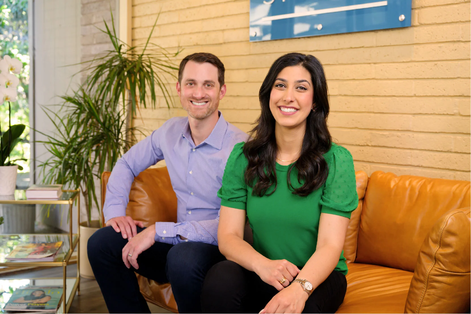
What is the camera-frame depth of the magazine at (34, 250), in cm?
228.3
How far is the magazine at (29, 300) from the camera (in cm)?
226.8
